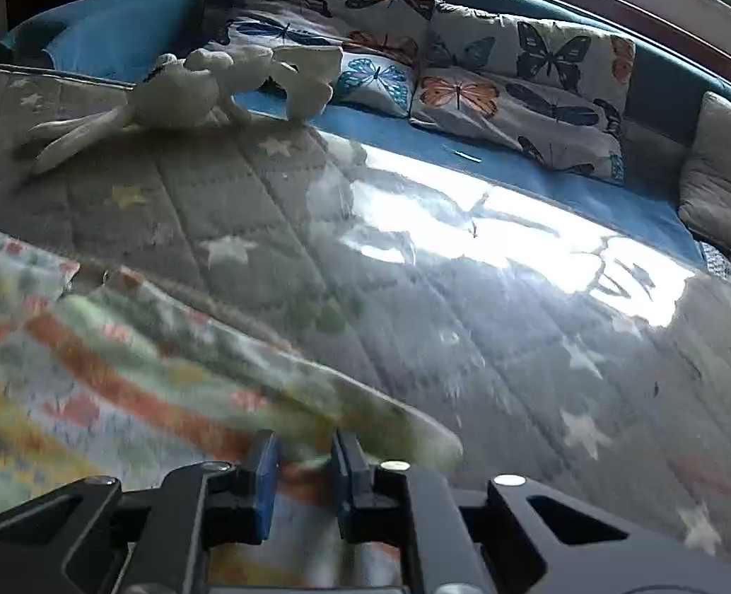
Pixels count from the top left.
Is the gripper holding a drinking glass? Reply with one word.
No

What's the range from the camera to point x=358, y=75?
123.9 cm

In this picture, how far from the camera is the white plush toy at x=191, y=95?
30.5 cm

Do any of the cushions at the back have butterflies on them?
Yes, they do.

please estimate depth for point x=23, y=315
18.3 cm

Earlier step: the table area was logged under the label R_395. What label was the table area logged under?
R_395

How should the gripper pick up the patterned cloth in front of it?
Pinch a loose edge or fold of the cloth gently and lift it slowly so it doesn't slip out.

